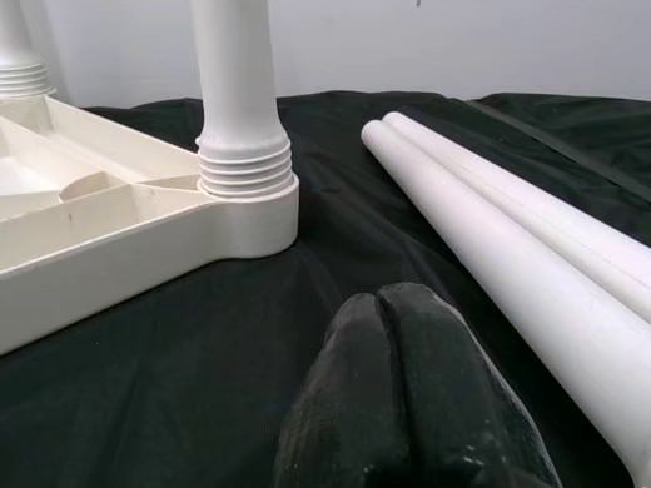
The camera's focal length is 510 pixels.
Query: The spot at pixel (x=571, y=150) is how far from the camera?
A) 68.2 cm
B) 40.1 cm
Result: B) 40.1 cm
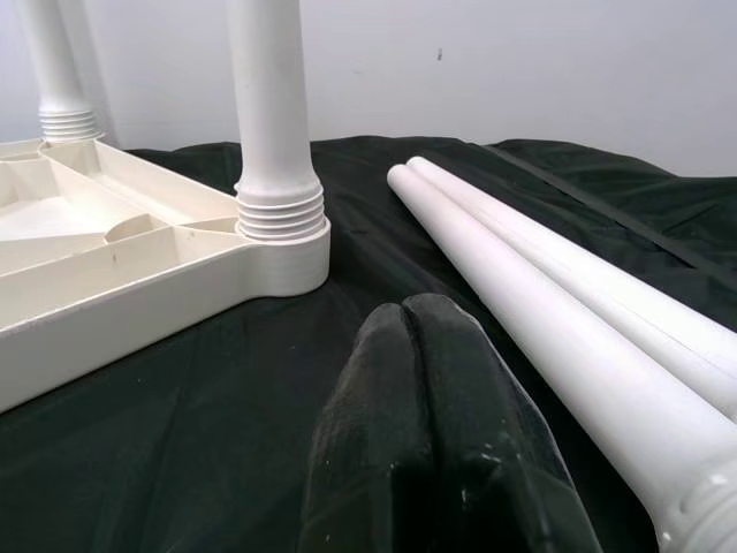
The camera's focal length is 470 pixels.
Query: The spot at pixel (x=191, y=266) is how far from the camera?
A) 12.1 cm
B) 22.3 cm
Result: B) 22.3 cm
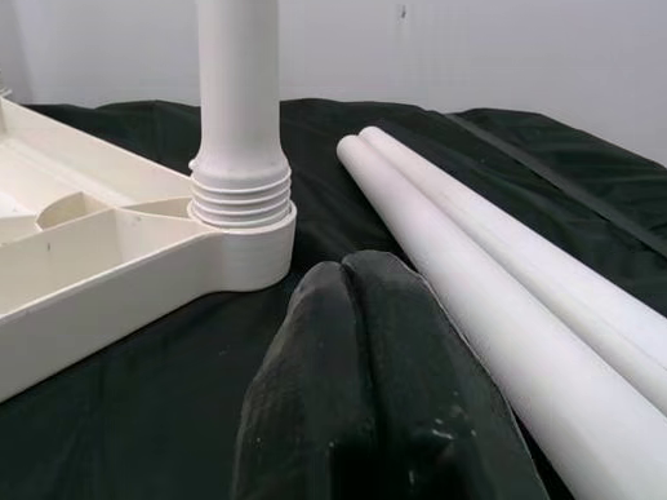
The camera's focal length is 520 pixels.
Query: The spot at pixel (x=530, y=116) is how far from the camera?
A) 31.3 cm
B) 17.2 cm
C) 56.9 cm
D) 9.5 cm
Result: C) 56.9 cm
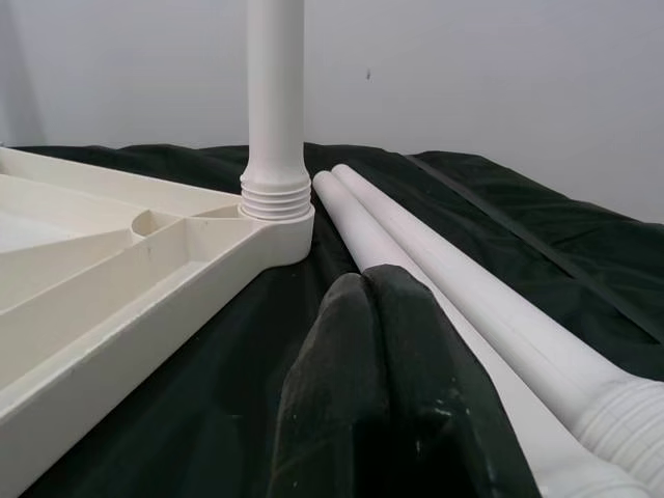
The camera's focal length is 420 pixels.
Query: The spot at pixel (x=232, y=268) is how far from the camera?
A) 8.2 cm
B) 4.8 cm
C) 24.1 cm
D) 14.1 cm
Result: C) 24.1 cm
